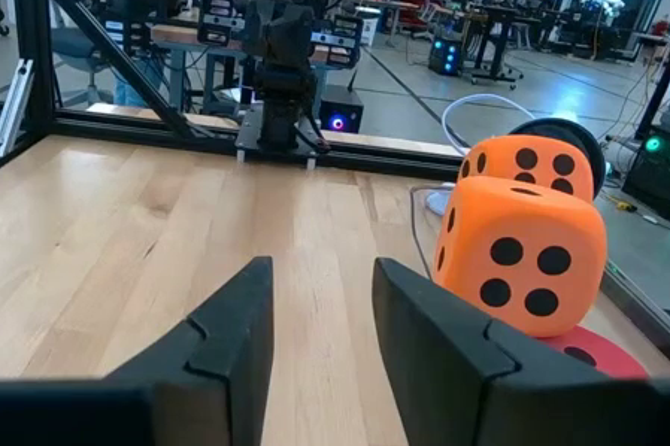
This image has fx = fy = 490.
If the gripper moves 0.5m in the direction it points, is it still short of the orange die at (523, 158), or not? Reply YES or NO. NO
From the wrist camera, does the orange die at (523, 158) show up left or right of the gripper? right
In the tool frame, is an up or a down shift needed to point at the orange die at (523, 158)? down
